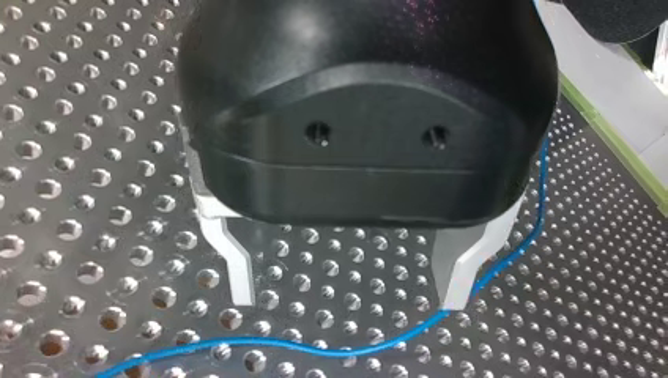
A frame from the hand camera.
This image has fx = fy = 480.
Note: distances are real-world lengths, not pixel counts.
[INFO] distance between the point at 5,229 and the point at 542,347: 28.4 centimeters
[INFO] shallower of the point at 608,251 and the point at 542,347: The point at 542,347
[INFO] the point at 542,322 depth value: 30.7 centimeters
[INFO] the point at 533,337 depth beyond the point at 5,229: 11.1 centimeters
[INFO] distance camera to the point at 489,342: 26.7 centimeters
